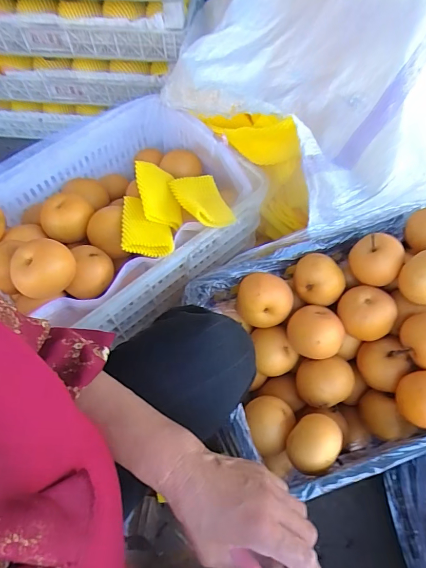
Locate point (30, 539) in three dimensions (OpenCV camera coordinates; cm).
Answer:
(-9.2, 12.9, 19.1)

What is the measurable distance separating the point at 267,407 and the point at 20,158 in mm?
600

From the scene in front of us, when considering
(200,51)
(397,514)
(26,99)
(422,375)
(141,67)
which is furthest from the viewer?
(26,99)

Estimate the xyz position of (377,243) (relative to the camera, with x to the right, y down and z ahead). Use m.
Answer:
(0.257, -0.062, 0.592)

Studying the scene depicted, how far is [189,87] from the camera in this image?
69.4 cm

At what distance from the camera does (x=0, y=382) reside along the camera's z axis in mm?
239

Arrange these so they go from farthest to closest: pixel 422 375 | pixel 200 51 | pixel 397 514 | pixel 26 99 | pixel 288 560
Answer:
pixel 26 99, pixel 200 51, pixel 397 514, pixel 422 375, pixel 288 560

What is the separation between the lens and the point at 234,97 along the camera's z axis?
2.115 ft

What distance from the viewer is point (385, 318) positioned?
22.78 inches

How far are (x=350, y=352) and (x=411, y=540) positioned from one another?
0.990 ft

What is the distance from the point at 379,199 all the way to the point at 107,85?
0.65 meters

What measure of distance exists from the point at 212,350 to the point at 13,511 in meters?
0.22

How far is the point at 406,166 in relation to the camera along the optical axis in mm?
639

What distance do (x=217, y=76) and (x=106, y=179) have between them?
0.30 meters

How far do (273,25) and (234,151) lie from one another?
25.2 cm

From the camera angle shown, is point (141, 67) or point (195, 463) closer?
point (195, 463)

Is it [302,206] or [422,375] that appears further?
[302,206]

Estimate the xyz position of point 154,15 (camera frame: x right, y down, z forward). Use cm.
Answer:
(-11.2, -51.5, 72.9)

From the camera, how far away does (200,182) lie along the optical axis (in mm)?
706

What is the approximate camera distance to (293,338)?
0.60m

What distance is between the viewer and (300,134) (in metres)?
0.60

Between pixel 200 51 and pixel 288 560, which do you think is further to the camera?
pixel 200 51

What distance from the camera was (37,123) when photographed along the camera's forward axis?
3.256 ft
